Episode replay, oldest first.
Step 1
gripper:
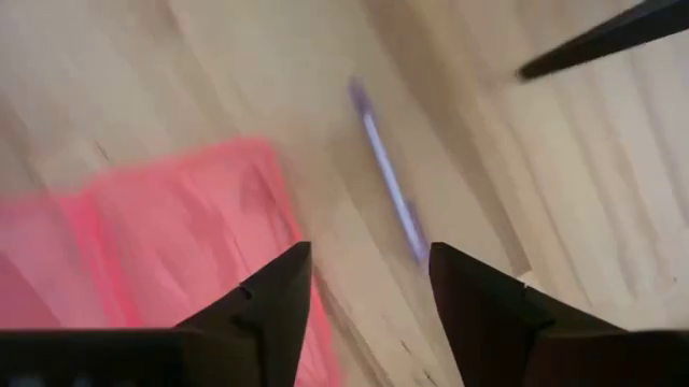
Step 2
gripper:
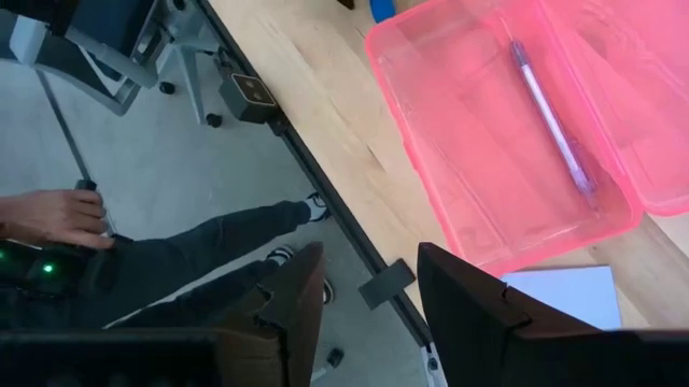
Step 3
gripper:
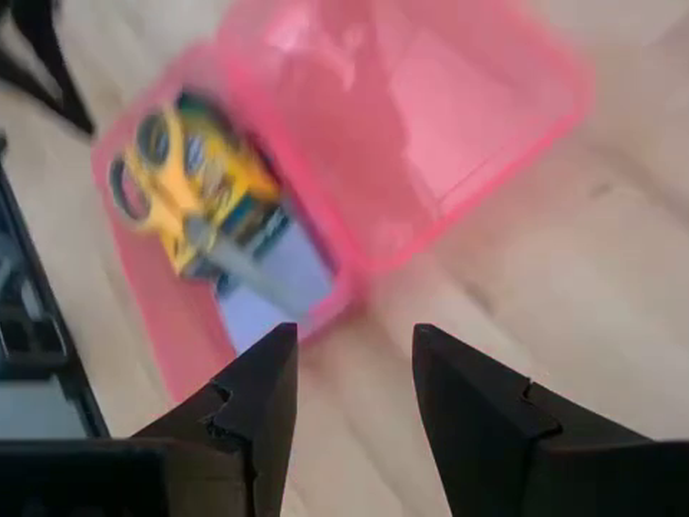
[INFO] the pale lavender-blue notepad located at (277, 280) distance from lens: 270 mm
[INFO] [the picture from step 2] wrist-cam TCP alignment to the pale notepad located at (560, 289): right 164 mm, then down 111 mm
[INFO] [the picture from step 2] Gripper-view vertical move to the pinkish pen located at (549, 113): up
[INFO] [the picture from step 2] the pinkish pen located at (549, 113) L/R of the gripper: right
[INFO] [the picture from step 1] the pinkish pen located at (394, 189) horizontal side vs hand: right
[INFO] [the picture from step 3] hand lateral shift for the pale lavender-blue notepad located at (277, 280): left 34 mm
